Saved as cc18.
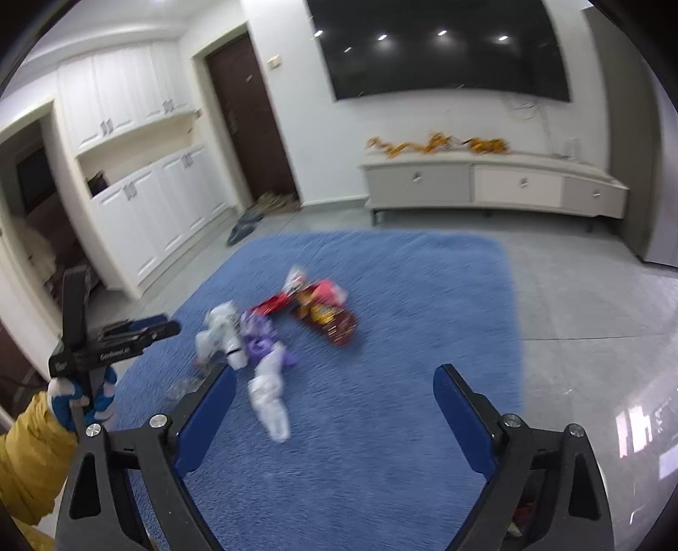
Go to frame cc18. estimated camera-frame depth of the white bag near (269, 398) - 248mm.
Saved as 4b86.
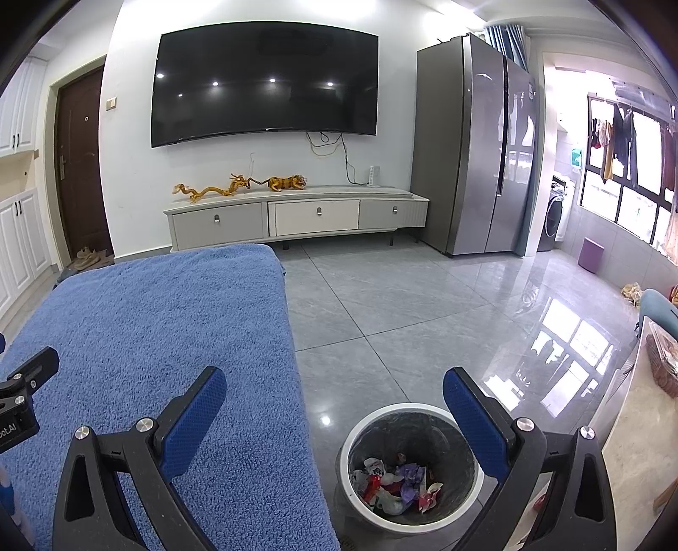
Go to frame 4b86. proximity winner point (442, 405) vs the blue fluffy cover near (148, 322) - The blue fluffy cover near (148, 322).
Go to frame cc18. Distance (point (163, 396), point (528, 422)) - 843mm.
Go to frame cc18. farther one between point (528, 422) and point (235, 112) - Point (235, 112).
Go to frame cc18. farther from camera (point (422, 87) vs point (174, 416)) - Point (422, 87).
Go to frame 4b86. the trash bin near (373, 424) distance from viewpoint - 416mm.
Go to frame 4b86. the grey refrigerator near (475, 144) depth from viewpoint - 1329mm.
